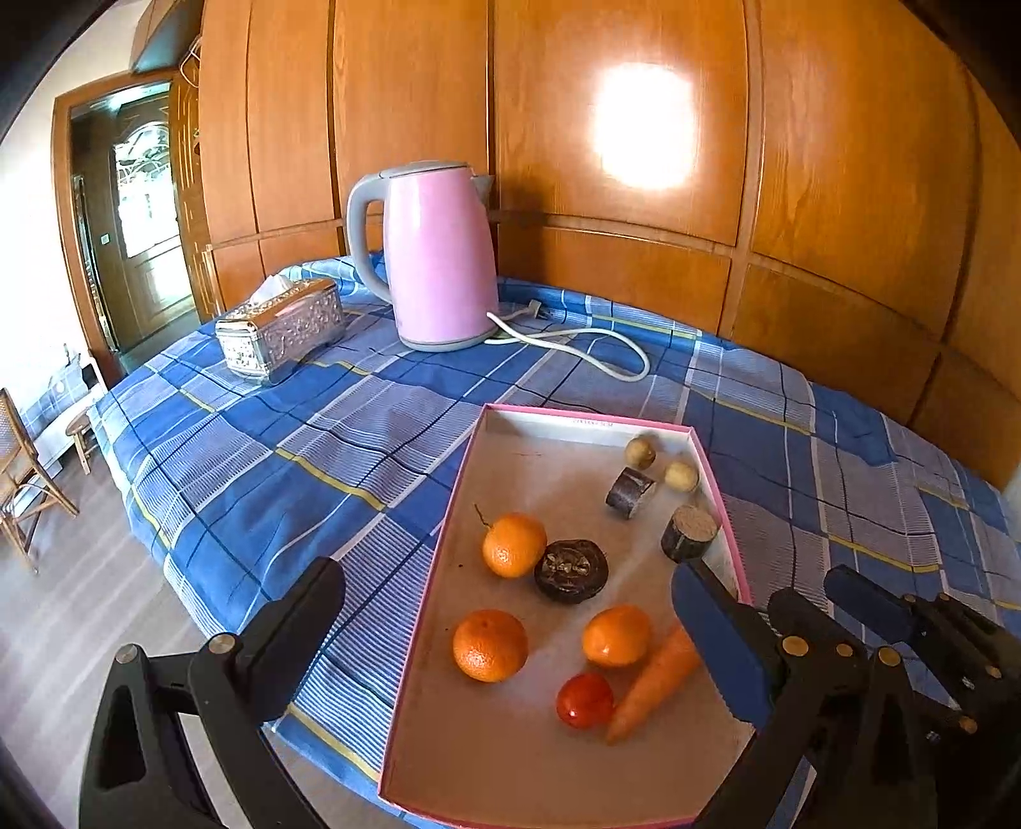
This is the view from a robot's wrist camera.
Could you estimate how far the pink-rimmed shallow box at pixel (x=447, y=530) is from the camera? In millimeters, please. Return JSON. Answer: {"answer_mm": 234}
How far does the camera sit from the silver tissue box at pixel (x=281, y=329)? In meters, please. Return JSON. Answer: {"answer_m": 0.43}
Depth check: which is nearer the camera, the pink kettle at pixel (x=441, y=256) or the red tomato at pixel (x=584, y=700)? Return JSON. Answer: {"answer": "red tomato"}
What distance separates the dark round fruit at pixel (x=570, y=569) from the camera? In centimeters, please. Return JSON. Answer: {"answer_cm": 22}
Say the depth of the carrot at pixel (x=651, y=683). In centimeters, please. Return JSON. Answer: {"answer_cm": 16}
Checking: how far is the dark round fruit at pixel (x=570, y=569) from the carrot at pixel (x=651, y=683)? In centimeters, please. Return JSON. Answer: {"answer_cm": 8}
